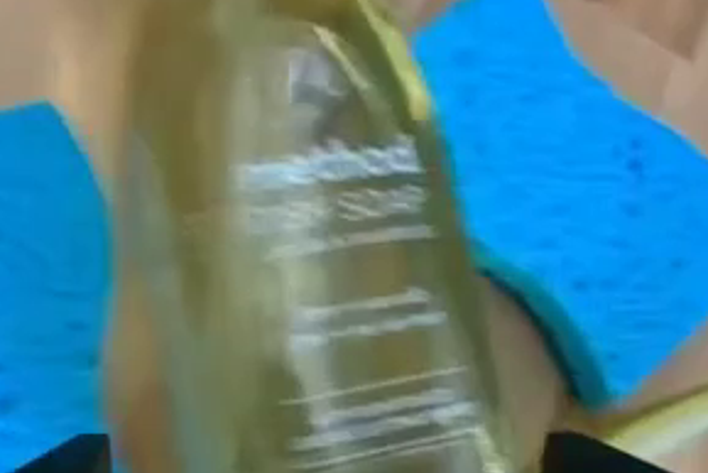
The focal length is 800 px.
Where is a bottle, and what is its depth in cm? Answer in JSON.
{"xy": [312, 351], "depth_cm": 13.5}
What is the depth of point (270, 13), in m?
0.145
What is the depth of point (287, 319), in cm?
13.5
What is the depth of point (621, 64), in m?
0.234
